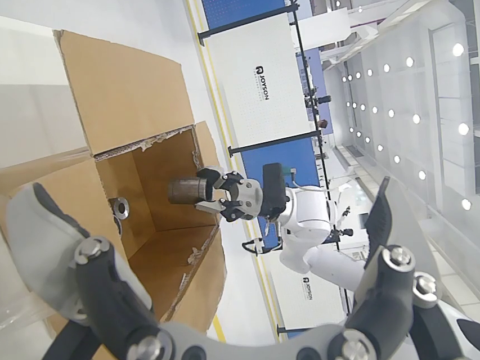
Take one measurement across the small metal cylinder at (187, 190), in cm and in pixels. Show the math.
Physical size: about 7.4 cm
Edge pixels: (167, 192), (207, 190)
Size in pixels = sqrt((207 - 167)^2 + (192 - 190)^2) = 40 px
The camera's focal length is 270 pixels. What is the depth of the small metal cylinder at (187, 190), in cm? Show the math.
Distance from the camera = focal length * physical size / size in pixels = 270 * 7.4 / 40 = 50.0 cm
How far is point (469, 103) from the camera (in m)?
4.558
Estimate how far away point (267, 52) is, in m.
2.989
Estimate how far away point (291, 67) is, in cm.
299.5
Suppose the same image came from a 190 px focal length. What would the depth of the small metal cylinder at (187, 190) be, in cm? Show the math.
Distance from the camera = focal length * physical size / size in pixels = 190 * 7.4 / 40 = 35.1 cm
